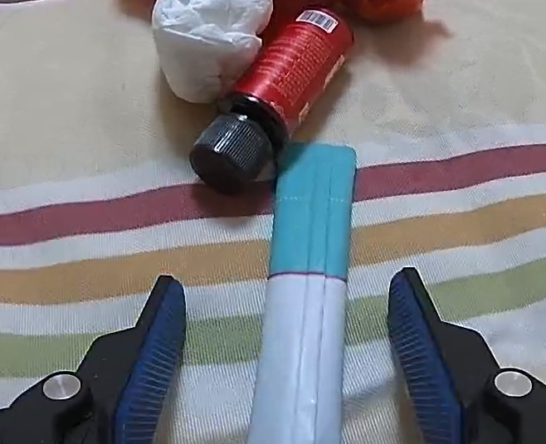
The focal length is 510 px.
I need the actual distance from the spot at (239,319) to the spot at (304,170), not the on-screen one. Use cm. Roughly 4.5 centimetres
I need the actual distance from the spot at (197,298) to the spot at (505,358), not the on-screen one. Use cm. Roughly 7.9 centimetres
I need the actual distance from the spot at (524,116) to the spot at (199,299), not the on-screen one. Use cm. Roughly 12.6 centimetres
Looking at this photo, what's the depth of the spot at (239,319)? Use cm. Roughly 12.3 centimetres
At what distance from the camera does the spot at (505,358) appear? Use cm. Roughly 11.6 centimetres
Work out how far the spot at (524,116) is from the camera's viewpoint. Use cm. Roughly 16.1 centimetres
